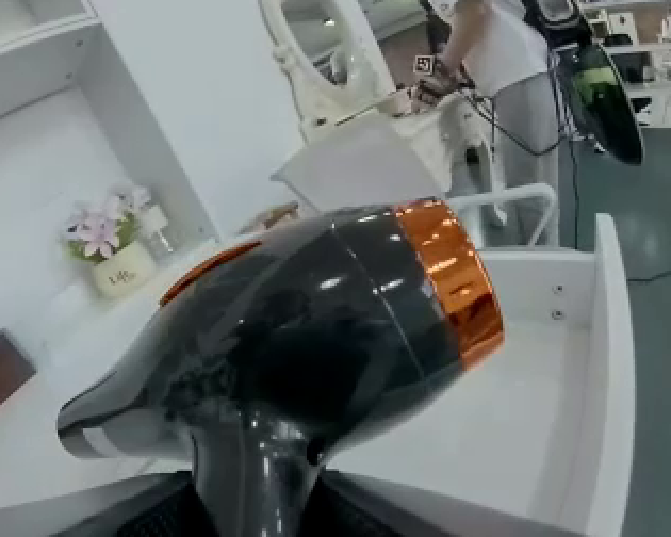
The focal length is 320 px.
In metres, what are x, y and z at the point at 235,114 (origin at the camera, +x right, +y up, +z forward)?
(-0.305, 0.515, 0.985)

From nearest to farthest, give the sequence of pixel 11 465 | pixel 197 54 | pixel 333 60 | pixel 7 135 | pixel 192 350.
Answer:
pixel 192 350 < pixel 11 465 < pixel 7 135 < pixel 197 54 < pixel 333 60

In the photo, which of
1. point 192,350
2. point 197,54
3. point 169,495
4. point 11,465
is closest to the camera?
point 169,495

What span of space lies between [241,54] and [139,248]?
85.2 centimetres

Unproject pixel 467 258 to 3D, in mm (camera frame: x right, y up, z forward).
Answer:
(39, 3, 95)

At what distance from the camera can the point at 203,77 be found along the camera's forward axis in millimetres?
891

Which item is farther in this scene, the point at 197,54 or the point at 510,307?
the point at 197,54

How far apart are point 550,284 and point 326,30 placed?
5.399ft

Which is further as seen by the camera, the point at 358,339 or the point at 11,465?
the point at 11,465

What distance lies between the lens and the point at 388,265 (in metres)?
0.09

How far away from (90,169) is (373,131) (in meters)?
0.71

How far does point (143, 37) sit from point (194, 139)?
34.5 cm

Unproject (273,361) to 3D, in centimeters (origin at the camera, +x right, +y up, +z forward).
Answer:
(-1.7, -2.6, 8.7)

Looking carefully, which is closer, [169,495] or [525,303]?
[169,495]

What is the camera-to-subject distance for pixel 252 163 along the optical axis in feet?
3.39

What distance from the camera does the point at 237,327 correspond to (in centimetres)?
8.9

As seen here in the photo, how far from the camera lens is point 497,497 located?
198 millimetres

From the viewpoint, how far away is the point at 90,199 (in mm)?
623

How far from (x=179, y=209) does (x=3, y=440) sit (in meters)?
0.56

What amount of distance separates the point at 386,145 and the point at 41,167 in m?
0.83

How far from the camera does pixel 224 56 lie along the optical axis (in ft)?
3.15

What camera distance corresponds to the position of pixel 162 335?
3.78 inches

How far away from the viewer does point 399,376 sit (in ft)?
0.29
